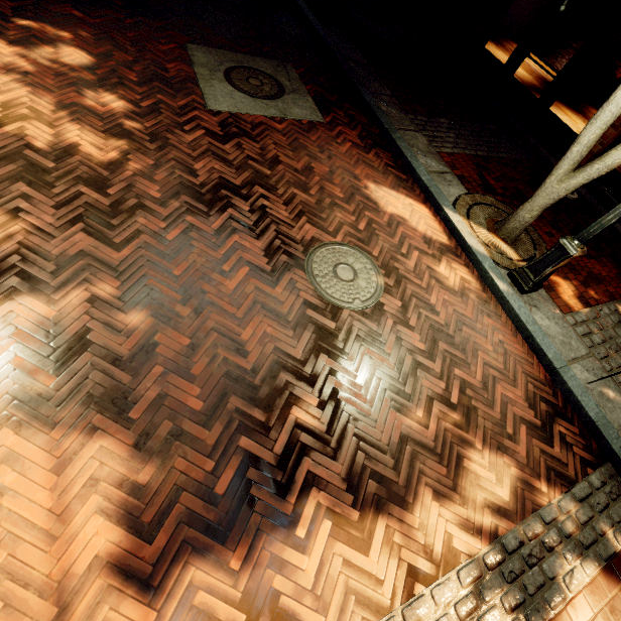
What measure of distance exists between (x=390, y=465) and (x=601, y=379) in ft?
9.92

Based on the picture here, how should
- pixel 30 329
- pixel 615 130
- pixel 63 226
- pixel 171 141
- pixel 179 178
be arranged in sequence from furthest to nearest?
pixel 615 130 > pixel 171 141 > pixel 179 178 > pixel 63 226 > pixel 30 329

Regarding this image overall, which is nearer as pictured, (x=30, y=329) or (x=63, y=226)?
(x=30, y=329)

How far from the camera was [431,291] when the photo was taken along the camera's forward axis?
430 cm

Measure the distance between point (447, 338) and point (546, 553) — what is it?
7.16 feet

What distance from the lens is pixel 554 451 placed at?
354 cm

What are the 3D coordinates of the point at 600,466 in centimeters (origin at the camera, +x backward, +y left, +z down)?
(-362, -328, 176)

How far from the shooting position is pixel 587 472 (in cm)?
352

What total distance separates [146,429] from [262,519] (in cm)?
112

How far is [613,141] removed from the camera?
22.0 feet

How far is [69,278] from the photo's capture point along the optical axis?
297 cm

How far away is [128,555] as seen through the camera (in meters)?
2.14

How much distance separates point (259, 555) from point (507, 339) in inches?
150

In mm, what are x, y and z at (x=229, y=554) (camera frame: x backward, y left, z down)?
(-2286, 567, 1713)

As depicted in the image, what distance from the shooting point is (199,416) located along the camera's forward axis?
269cm

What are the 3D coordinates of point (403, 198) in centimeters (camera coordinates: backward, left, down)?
(-527, -154, -185)

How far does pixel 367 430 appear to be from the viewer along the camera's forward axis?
3.04m

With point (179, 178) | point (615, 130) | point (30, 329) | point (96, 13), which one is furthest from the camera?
point (615, 130)

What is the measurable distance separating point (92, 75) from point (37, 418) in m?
4.79

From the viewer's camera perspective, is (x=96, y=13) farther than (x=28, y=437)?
Yes

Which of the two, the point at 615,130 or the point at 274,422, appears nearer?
the point at 274,422

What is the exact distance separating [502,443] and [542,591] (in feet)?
3.90

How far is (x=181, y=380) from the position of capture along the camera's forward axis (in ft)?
9.17
